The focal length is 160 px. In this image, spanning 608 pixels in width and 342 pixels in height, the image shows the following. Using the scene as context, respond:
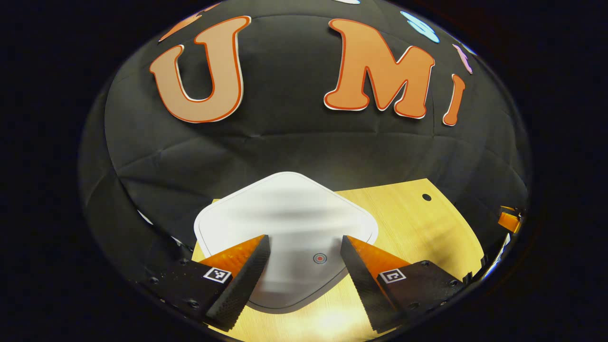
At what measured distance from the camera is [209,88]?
0.830 ft

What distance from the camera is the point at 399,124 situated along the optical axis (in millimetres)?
398

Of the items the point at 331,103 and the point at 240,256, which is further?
the point at 331,103

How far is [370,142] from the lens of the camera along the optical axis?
443 mm

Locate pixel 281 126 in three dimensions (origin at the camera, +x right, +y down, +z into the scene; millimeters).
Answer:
(-57, -139, 369)

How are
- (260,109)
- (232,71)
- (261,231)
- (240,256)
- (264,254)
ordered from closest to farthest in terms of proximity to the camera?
(240,256), (264,254), (261,231), (232,71), (260,109)

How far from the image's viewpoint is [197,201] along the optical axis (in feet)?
1.689

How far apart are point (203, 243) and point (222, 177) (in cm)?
36.0

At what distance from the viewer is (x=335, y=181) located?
56.1cm

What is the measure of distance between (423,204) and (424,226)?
0.150m

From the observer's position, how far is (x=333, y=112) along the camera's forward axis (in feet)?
1.170

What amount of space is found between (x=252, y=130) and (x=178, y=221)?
0.614 meters

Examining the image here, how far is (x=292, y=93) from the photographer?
308mm

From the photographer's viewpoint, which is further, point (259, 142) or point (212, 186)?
point (212, 186)

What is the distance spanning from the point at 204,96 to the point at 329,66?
309 mm

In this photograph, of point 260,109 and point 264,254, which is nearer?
point 264,254

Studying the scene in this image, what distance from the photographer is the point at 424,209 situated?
1.702ft

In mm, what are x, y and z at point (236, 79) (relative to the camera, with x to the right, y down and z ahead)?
(-147, -236, 248)

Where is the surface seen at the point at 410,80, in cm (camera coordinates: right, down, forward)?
(31.6, -31.6, 27.7)

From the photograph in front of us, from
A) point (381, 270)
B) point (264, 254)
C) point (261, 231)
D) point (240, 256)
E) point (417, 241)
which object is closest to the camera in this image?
point (381, 270)

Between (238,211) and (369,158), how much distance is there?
455mm

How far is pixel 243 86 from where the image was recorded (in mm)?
272

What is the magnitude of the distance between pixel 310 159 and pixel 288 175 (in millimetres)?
189
